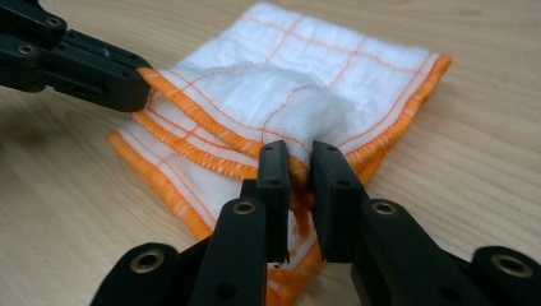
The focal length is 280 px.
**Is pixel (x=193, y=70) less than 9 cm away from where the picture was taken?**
No.

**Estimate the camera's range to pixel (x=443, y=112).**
~15.4 cm.

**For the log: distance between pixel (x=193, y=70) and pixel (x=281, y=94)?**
~4.8 cm.

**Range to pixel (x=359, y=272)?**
~7.1 cm.

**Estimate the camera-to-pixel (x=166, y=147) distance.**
~14.1 cm.

